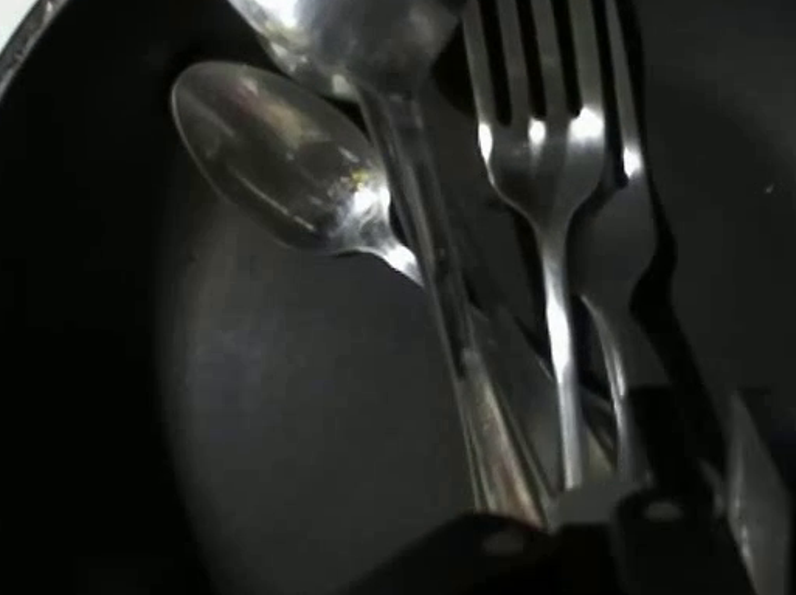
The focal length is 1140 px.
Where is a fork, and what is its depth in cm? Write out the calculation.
Position in the image: (542, 147)
Edge pixels: (490, 182), (604, 169)
Span in pixels = √((604 - 490)² + (182 - 169)²) = 115 px
True span ≈ 2.2 cm
Depth = focal length × true span / span in pixels = 1140 × 2.2 / 115 = 21.8 cm
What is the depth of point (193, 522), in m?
0.233
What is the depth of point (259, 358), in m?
0.234
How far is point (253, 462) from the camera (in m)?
0.235
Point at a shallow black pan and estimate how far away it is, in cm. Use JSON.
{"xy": [191, 431], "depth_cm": 23.4}
